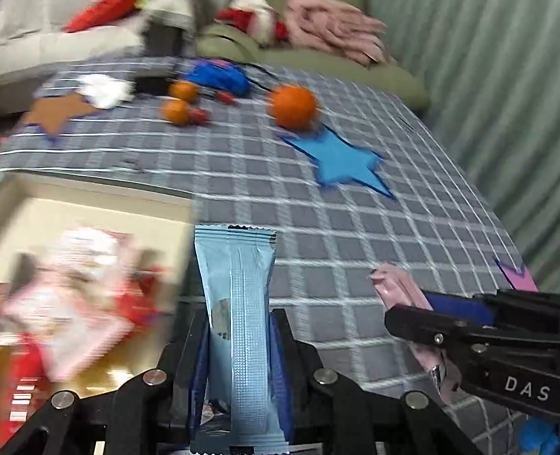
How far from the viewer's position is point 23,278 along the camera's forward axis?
171 millimetres

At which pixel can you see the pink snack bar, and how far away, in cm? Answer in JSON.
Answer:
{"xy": [396, 287], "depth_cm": 18.6}

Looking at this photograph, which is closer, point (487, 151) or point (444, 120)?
point (487, 151)

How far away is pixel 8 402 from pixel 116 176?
241 mm

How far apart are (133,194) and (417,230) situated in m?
0.316

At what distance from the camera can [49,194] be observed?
235 millimetres

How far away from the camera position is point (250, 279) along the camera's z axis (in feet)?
0.394

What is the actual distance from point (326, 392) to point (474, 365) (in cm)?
7.7

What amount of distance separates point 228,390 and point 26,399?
13.7 cm

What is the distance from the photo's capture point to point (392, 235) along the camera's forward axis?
0.329 metres

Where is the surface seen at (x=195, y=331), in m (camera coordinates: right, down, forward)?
(-0.028, 0.036, 0.097)

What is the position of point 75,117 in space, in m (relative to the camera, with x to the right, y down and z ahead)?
(-0.282, -0.162, 0.342)

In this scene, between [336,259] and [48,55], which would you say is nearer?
[336,259]

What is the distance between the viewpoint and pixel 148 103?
15.78 inches

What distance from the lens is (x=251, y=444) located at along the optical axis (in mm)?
80

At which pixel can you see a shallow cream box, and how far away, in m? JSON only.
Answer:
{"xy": [97, 195], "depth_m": 0.242}

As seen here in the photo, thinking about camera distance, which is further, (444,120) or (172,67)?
(444,120)

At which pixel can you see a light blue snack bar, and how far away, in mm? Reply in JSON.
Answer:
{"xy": [238, 300], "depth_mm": 113}

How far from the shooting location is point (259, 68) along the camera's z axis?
1.886ft

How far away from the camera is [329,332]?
0.760 feet
